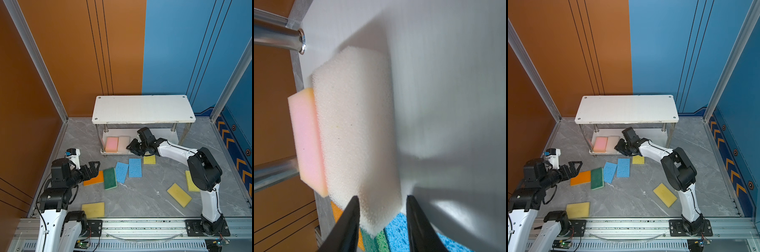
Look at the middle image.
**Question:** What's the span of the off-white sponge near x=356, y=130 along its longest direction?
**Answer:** about 11.2 centimetres

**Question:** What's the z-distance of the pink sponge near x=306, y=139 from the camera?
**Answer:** about 15.0 centimetres

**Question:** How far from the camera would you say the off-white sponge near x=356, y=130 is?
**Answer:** about 8.9 centimetres

